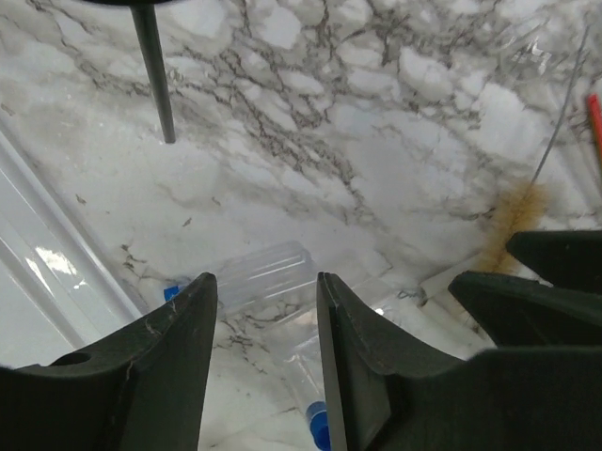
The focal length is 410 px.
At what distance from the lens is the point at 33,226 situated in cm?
19.3

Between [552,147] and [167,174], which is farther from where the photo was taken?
[552,147]

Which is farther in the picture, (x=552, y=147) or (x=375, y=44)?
(x=552, y=147)

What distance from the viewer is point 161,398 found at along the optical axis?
0.074 metres

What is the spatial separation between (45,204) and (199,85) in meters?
0.098

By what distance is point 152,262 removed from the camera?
0.222 metres

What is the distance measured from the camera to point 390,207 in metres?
0.252

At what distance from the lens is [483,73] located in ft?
0.833

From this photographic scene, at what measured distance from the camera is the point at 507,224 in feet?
0.837

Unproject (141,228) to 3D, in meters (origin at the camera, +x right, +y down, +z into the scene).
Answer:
(-0.087, 0.002, 0.218)

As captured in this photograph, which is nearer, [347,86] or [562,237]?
[562,237]

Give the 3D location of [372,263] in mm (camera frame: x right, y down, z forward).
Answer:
(44, 24, 254)

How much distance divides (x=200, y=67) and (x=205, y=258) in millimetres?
104

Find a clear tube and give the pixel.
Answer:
(262, 272)

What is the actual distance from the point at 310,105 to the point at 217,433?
0.205 m

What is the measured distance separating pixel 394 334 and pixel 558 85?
0.258m

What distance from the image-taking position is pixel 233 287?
0.235 m

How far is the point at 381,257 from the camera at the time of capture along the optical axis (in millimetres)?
255
